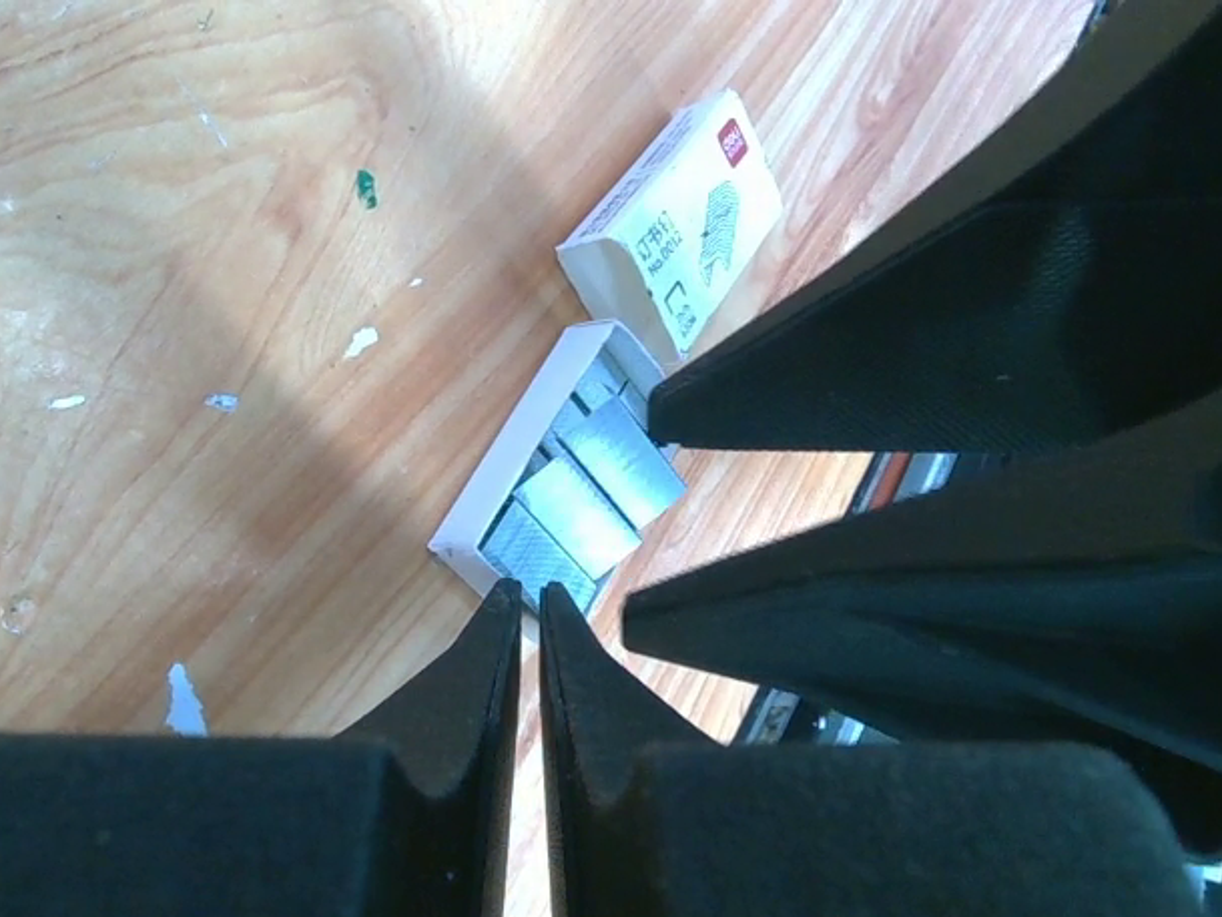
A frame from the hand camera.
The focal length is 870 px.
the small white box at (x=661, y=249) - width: 0.032 meters.
